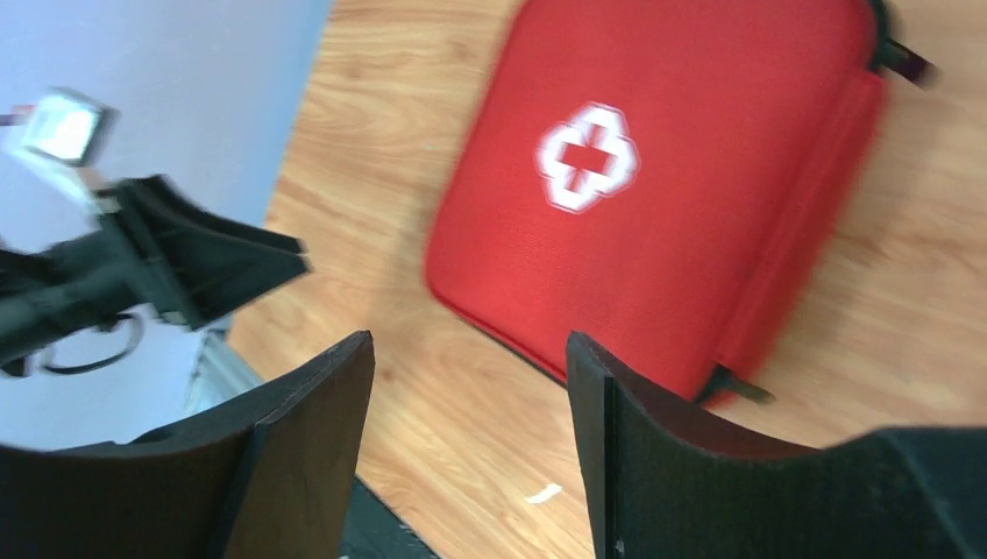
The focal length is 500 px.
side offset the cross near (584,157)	Right: 0.063 m
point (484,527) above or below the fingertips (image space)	Below
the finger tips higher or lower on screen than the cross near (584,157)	Lower
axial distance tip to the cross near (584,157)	0.167 m
